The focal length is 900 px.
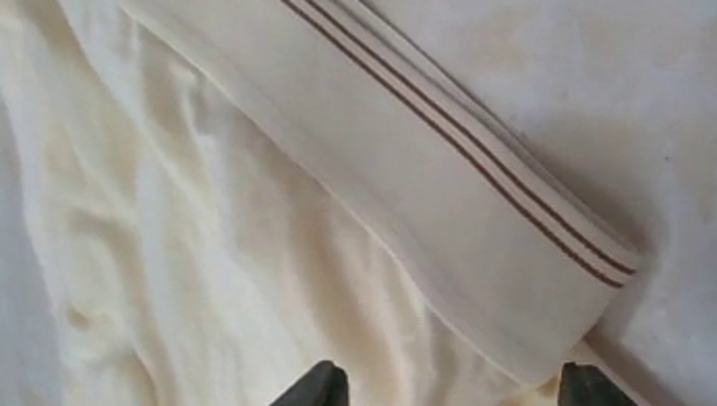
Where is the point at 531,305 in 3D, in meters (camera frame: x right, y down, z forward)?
(0.034, 0.020, 0.171)

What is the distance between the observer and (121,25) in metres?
0.253

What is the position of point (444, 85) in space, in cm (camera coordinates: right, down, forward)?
(2.0, -2.6, 20.4)

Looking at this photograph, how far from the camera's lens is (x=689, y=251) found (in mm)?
164

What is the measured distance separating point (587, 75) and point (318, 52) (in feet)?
0.241

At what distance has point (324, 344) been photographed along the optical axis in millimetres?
207

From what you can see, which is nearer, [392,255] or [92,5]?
[392,255]

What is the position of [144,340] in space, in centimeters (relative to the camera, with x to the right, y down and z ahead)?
(-6.7, 4.5, 29.7)

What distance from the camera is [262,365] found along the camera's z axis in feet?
0.818

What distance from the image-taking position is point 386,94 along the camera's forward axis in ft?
0.696

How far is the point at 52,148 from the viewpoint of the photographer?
0.321m

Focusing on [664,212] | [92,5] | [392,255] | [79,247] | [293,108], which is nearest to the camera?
[664,212]

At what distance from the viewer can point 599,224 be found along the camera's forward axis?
0.565ft

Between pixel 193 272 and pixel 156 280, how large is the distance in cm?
2.0

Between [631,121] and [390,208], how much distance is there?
5.9cm

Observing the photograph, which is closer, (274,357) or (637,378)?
(637,378)

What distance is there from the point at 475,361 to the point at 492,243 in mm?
24

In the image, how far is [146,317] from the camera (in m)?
0.295

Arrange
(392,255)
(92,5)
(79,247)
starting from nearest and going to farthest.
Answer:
(392,255) → (92,5) → (79,247)

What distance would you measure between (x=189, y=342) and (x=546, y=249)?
0.462ft

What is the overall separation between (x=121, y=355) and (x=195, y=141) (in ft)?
0.352

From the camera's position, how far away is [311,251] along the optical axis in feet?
0.690

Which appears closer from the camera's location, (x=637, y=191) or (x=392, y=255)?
(x=637, y=191)
